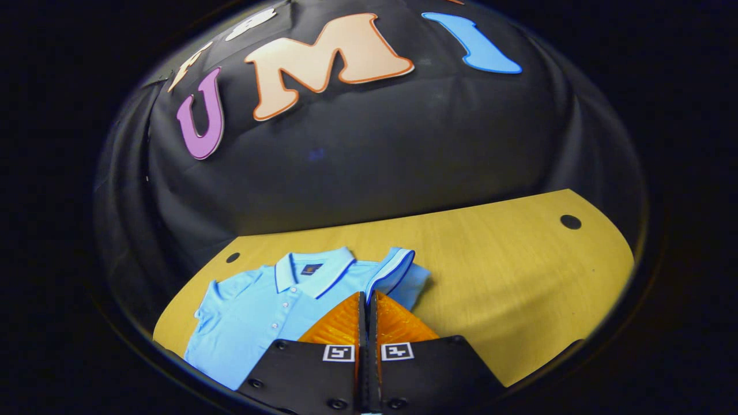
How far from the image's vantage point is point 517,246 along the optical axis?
0.738ft

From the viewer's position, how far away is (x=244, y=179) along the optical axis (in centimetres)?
41.5

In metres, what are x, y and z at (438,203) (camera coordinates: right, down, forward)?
(0.161, -0.025, 0.413)

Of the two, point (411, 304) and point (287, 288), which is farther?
point (287, 288)

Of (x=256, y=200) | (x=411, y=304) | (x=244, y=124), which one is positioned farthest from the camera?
(x=256, y=200)

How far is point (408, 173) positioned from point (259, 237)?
1.677 feet

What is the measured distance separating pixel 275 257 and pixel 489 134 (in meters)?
0.592

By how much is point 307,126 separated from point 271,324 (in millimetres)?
429

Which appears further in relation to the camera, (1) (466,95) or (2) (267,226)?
(2) (267,226)

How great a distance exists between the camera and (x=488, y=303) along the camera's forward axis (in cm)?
16.3

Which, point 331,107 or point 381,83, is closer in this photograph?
point 381,83

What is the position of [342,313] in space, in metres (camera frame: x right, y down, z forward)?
(-0.018, 0.076, 0.105)

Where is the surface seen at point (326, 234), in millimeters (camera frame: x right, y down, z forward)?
(-108, 64, 456)

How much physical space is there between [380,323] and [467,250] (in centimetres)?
22.9

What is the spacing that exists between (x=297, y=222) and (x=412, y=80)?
0.489 m

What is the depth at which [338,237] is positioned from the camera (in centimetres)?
43.1

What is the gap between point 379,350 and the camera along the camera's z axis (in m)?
0.065

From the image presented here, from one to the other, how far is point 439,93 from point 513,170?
0.264m

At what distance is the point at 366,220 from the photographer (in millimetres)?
466

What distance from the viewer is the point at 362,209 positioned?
448mm

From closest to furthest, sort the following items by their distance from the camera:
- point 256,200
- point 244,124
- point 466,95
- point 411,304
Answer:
point 411,304 → point 466,95 → point 244,124 → point 256,200

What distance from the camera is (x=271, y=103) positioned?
12.12 inches

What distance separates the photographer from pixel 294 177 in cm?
41.2
